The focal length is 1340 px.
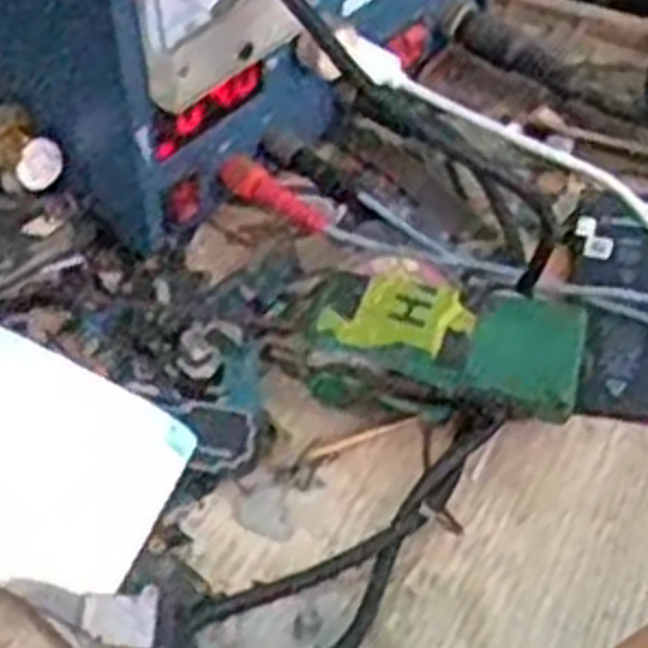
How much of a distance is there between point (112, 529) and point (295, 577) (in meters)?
0.06

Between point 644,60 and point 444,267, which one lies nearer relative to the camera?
point 444,267

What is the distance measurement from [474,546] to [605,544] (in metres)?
0.04

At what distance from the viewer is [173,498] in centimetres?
40.1

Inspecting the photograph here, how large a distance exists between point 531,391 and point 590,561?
5.3 cm

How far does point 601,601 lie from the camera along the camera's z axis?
0.38 m

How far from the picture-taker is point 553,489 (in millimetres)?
406

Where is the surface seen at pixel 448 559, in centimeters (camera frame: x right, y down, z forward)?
(3.6, 6.9, 38.9)

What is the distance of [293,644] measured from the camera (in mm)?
371

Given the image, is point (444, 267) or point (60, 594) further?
point (444, 267)

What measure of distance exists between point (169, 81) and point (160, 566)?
0.14 metres

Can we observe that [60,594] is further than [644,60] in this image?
No

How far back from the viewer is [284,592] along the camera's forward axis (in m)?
0.39

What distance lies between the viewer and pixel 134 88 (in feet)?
1.34

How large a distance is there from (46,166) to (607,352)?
192 millimetres

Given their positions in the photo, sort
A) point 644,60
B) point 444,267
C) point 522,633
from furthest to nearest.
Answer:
1. point 644,60
2. point 444,267
3. point 522,633

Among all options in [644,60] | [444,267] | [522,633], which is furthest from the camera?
[644,60]

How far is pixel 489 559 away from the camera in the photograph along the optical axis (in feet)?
1.28

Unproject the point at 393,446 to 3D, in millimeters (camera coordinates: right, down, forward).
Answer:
(22, 38, 419)

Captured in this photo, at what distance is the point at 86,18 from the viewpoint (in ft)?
1.31

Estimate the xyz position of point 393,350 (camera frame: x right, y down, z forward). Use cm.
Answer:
(2.1, 0.8, 40.2)

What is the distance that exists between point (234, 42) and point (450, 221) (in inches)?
4.11

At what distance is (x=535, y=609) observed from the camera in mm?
380
